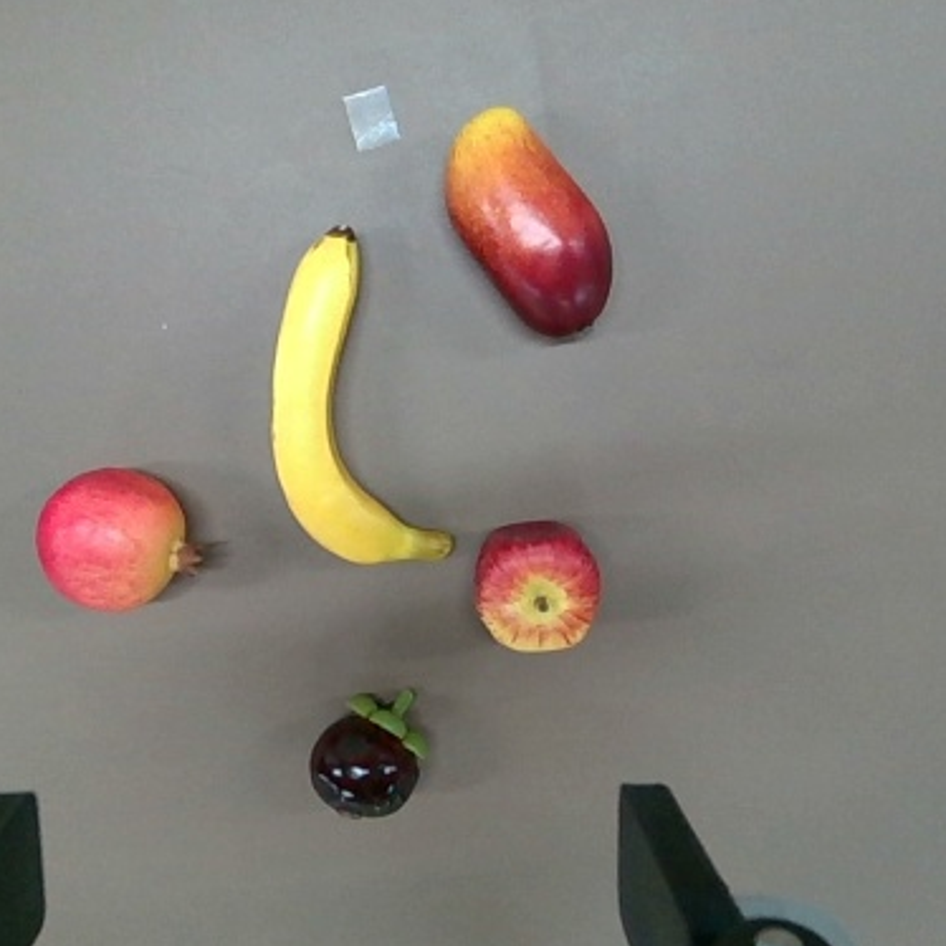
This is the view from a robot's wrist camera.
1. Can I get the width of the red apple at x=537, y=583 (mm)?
64
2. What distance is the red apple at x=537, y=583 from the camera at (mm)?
504
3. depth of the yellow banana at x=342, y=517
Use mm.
532
